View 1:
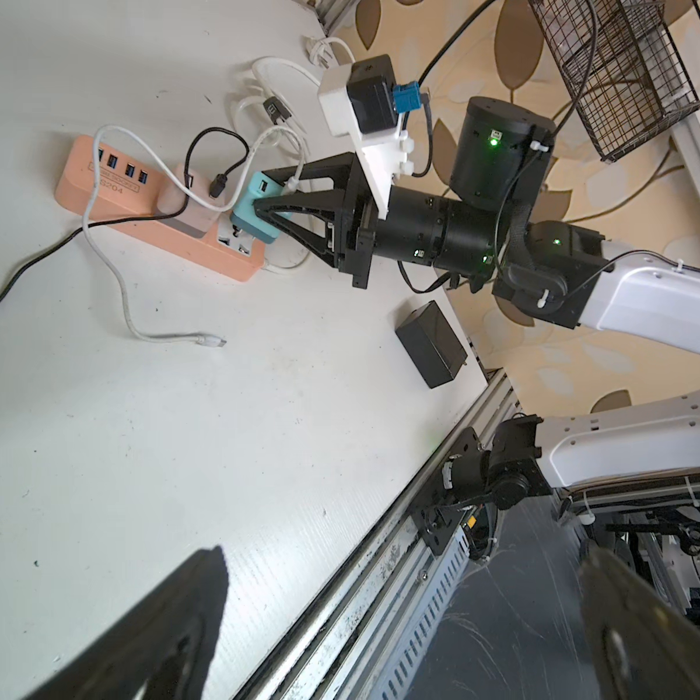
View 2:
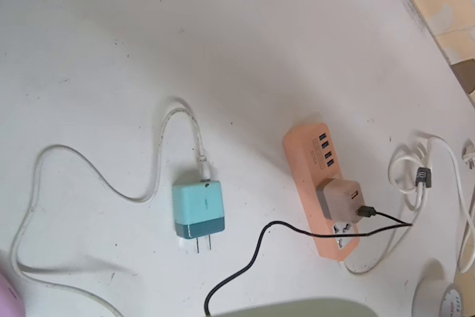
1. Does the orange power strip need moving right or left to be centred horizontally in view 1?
right
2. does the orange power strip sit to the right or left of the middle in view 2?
right
